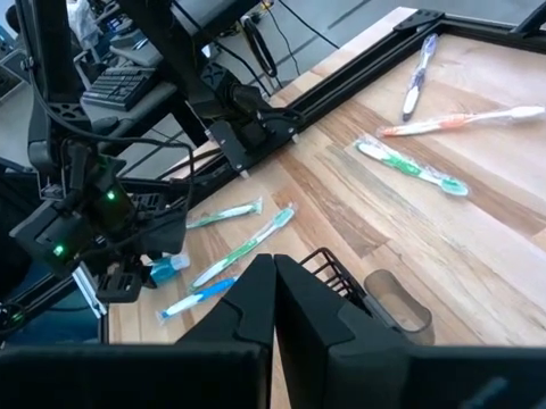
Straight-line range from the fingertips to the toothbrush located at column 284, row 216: 0.419 metres.
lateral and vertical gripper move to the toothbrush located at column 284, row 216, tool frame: 0.054 metres right / 0.142 metres down.
